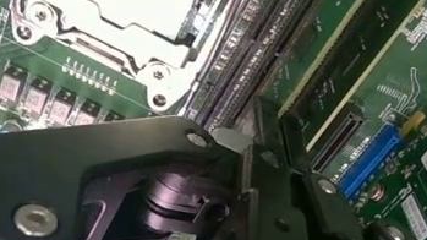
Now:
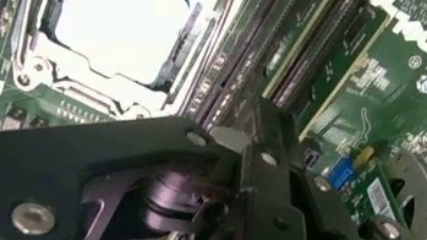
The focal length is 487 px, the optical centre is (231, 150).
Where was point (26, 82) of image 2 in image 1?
[26, 35]
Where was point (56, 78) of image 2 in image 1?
[62, 30]
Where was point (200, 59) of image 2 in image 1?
[228, 6]
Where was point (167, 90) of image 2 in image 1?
[189, 43]
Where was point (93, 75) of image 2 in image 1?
[105, 25]
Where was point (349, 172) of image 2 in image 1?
[395, 140]
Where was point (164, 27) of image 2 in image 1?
out of view
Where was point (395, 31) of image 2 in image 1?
out of view
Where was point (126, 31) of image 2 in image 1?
out of view
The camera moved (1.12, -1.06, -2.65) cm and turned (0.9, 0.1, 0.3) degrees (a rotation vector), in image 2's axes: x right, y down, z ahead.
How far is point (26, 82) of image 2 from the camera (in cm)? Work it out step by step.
Match in image 1: (26, 35)
Lens distortion: small
Corrected for the turn = (26, 35) rotated by (-0.9, -0.1, -0.3) degrees = (25, 44)
Parallax in y = 44 - 82 = -38 px
Pixels from centre = 44 - 150 = -106 px
Depth = (focal length × move down - pixels from centre × move ahead) / parallax = (487 × (-1.06) - (-106) × (-2.65)) / (-38) = (-516.22 - 280.9) / (-38) = -797.12 / (-38) = 21.0 cm
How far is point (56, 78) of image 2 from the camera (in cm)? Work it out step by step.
Match in image 1: (62, 30)
Lens distortion: small
Corrected for the turn = (62, 30) rotated by (-0.9, -0.1, -0.3) degrees = (61, 39)
Parallax in y = 39 - 78 = -39 px
Pixels from centre = 39 - 150 = -111 px
Depth = (focal length × move down - pixels from centre × move ahead) / parallax = (487 × (-1.06) - (-111) × (-2.65)) / (-39) = (-516.22 - 294.15) / (-39) = -810.37 / (-39) = 20.8 cm
